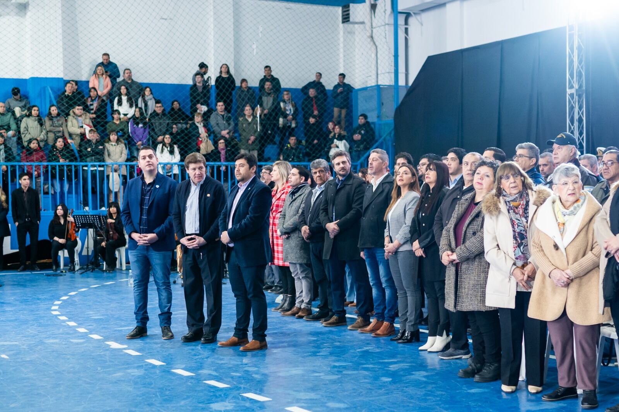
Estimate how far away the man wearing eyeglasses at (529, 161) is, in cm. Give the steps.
Edges: (528, 142), (535, 185)
Actual size ≈ 35.8 cm
Apparent size = √((535 - 528)² + (185 - 142)²) = 44 px
Focal length ≈ 720 px
Depth = focal length · actual size / apparent size = 720 · 35.8 / 44 = 585.8 cm
